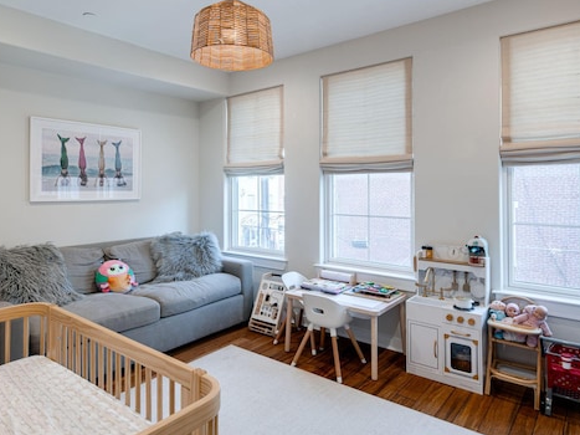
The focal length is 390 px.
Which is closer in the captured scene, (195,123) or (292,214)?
(292,214)

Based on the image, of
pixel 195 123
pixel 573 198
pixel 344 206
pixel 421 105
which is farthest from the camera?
pixel 195 123

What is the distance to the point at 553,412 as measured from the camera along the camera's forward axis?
247cm

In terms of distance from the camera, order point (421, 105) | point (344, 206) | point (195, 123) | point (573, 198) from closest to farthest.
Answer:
point (573, 198), point (421, 105), point (344, 206), point (195, 123)

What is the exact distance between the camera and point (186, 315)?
3.41 meters

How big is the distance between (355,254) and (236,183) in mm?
1743

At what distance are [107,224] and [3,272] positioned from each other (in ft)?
4.42

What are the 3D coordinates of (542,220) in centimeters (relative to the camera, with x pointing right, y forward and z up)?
(180, 286, -2)

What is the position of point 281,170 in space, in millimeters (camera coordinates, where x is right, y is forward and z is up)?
(-96, 4176, 493)

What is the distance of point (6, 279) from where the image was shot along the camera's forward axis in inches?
108

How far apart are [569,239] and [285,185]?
2438 mm

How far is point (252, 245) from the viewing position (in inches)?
180

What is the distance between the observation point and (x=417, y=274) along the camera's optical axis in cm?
319

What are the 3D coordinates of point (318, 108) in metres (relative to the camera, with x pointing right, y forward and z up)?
(0.27, 3.82, 1.05)

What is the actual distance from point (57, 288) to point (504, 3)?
3.93m

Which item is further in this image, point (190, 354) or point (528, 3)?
point (190, 354)

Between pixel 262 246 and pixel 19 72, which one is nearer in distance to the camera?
pixel 19 72

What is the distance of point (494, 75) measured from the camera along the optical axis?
9.56 feet

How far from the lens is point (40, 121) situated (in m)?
3.50

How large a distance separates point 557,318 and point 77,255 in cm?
383

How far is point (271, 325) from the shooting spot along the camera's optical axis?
3.81 m

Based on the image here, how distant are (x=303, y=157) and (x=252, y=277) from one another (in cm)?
141

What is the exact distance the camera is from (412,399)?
2627mm
